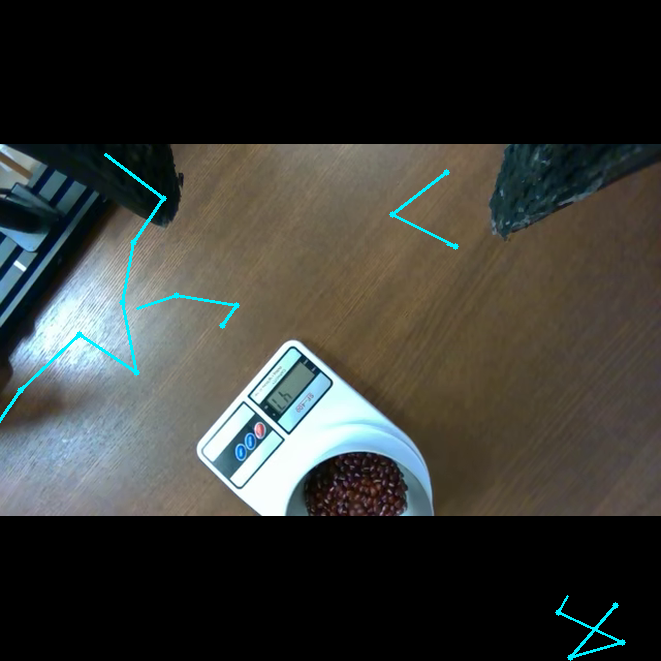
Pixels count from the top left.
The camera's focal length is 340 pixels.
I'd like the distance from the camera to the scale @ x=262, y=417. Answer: 33.0 cm
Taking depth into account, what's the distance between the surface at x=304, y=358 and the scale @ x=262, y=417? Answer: 7.1 cm
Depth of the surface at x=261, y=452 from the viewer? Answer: 32.8 cm
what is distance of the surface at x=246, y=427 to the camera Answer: 33.0 cm
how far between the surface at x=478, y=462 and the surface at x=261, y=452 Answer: 22.7 cm
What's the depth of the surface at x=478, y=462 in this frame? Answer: 35.3 cm
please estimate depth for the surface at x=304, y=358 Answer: 32.8 cm
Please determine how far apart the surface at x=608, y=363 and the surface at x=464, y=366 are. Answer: 15.5 cm
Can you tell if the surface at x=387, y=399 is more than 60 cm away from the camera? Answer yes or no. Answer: no
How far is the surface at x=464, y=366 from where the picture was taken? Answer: 34.8 cm
